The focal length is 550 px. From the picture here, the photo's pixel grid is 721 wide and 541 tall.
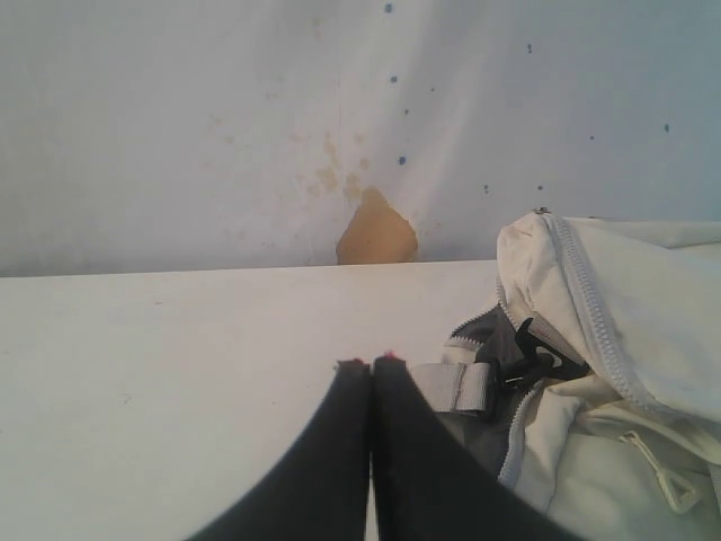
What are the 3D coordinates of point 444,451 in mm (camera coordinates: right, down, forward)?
(12, 30, 80)

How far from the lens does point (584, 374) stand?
1.127 feet

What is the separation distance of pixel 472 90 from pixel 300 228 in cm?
29.3

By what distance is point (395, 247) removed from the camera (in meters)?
0.789

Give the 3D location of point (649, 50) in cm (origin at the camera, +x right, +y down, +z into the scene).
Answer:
(35.7, -24.0, 68.8)

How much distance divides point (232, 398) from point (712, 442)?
0.354 m

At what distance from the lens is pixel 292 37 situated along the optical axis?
0.683 meters

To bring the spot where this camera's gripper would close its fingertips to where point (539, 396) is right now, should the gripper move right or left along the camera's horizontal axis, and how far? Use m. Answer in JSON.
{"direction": "right", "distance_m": 0.107}

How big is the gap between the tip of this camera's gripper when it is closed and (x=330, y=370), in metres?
0.411

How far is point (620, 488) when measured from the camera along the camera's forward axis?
29.7cm

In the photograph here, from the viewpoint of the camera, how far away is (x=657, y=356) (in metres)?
0.319

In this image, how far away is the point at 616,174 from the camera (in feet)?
2.465

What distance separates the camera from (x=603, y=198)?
30.11 inches

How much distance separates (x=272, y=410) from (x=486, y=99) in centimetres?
47.1

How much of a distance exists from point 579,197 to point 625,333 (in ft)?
1.544

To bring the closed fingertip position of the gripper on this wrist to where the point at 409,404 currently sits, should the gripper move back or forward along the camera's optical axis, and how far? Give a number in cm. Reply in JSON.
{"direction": "back", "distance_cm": 2.6}

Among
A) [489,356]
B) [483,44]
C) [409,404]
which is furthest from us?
[483,44]

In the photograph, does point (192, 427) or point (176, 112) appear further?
point (176, 112)

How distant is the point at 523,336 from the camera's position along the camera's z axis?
0.370 metres

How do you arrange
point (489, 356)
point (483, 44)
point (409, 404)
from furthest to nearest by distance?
point (483, 44) > point (489, 356) > point (409, 404)

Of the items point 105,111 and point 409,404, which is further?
point 105,111

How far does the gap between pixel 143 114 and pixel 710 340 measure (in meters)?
0.658

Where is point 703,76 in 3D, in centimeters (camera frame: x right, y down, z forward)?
(43.1, -21.2, 70.1)

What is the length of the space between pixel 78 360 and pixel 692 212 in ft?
2.587

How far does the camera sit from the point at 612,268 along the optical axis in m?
0.365

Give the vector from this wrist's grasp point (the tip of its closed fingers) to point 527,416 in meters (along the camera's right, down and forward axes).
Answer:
(0.097, 0.068, 0.206)

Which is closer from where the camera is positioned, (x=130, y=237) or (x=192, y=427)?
(x=192, y=427)
